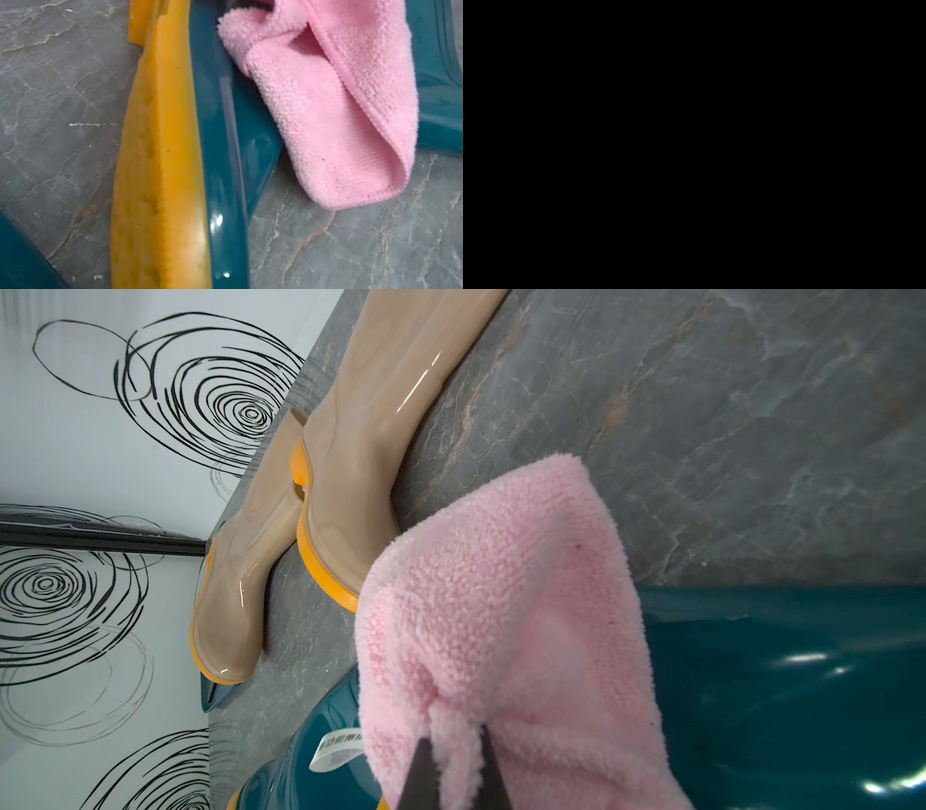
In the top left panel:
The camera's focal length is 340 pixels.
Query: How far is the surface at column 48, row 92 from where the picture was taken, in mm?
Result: 187 millimetres.
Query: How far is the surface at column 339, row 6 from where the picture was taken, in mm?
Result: 143 millimetres.
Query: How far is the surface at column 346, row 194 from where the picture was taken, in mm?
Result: 151 millimetres.
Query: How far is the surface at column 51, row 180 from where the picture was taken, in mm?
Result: 168 millimetres.
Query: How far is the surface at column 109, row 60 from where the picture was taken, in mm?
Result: 205 millimetres.
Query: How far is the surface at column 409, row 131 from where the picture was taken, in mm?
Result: 140 millimetres.
